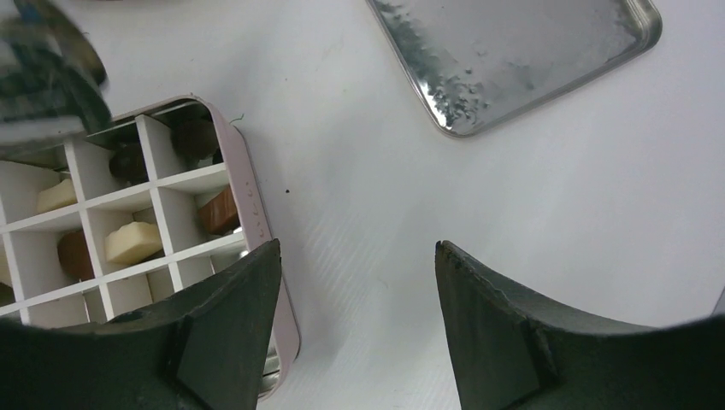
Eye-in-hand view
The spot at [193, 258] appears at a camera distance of 23 cm.
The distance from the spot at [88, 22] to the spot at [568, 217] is 39 cm.
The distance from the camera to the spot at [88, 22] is 28 cm.
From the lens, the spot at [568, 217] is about 26 cm away.
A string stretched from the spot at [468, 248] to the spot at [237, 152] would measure 17 cm.
